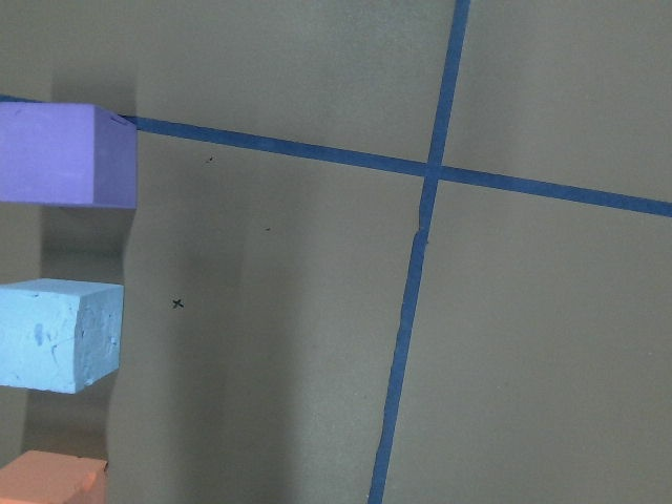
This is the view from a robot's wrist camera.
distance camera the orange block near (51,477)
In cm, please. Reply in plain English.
The orange block near (51,477) has a depth from the camera of 33.0 centimeters.
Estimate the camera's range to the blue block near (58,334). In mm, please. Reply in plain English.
From the lens, the blue block near (58,334) is about 296 millimeters away.
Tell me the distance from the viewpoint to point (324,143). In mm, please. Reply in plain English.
The camera sees point (324,143) at a depth of 346 millimeters.
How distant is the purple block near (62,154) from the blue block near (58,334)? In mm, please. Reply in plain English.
A straight line from the blue block near (58,334) to the purple block near (62,154) would be 109 millimeters long.
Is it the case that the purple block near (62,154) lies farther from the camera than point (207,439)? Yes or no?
no
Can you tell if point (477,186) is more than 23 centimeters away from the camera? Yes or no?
yes
